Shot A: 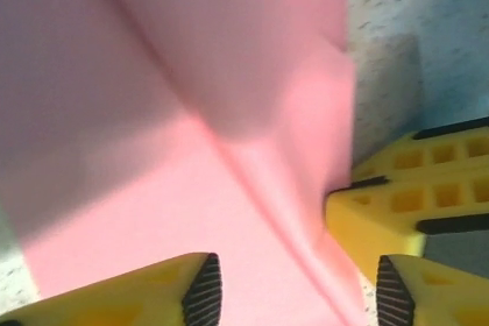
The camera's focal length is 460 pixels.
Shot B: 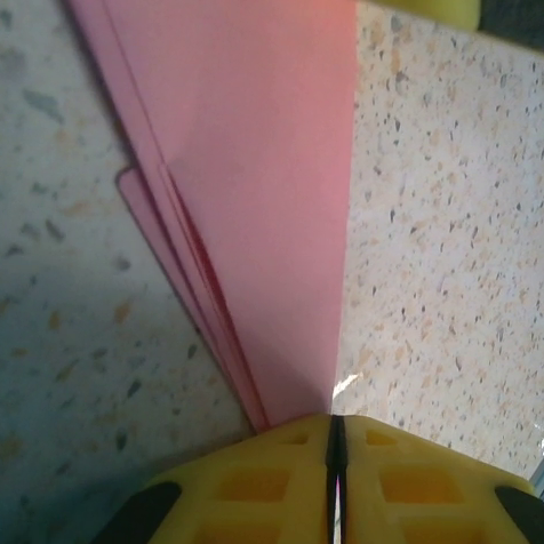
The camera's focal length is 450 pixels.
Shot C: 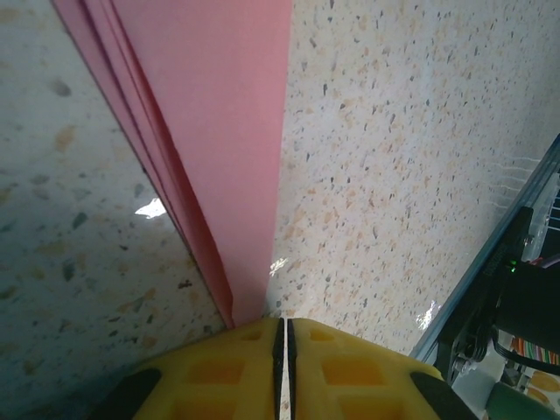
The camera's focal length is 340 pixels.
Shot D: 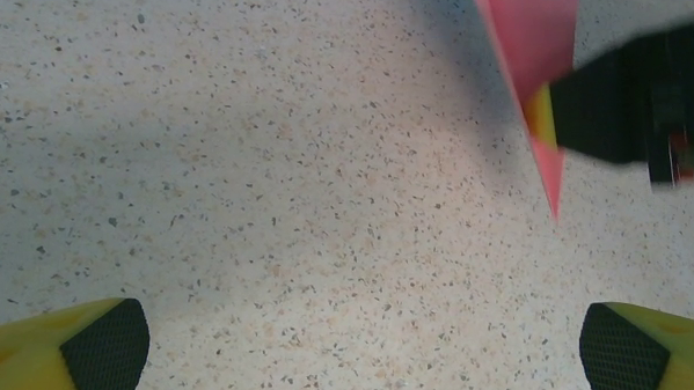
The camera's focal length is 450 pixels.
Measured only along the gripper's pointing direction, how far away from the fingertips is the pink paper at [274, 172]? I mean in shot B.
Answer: That'd be 0.5 centimetres.
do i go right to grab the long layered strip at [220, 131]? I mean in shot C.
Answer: no
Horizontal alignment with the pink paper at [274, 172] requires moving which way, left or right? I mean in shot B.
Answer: Left, that's it.
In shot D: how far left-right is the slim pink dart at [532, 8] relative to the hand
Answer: 9.7 centimetres to the right to line up with the slim pink dart at [532, 8].
